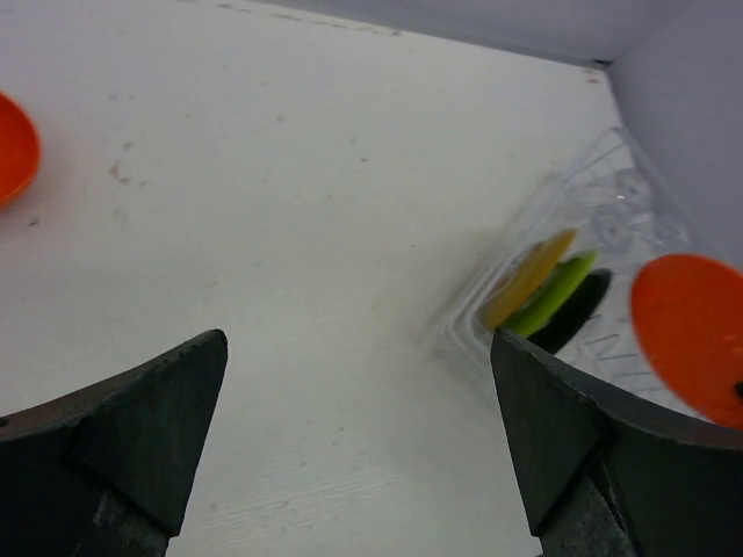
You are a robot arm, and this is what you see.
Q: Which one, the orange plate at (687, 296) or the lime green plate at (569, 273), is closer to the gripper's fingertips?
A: orange plate
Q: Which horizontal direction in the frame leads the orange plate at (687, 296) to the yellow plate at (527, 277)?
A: left
